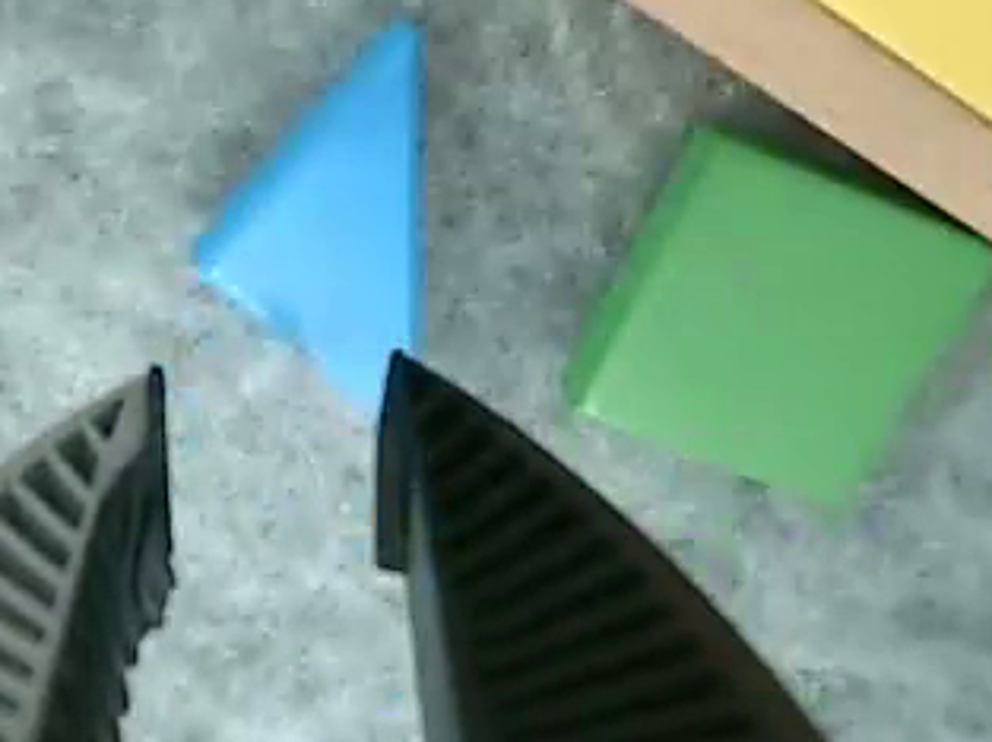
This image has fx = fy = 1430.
In image coordinates, is the green square at (781, 312) located right or left of the blue triangle at (315, 242)? -> right
Does the width of the green square at (781, 312) exceed 1.9 inches? Yes or no? -> No.
